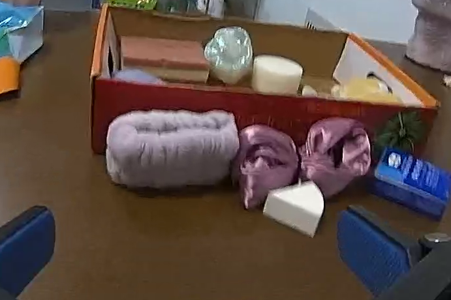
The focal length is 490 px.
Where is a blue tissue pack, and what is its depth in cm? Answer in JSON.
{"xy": [413, 182], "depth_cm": 38.7}
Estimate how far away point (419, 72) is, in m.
0.767
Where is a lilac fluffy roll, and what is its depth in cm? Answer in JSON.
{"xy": [171, 147], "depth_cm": 34.6}
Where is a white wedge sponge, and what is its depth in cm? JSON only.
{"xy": [295, 209], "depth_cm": 34.7}
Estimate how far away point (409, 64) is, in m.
0.800
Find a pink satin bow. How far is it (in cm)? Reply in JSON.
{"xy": [302, 160], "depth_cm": 38.8}
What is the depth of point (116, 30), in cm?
58.2
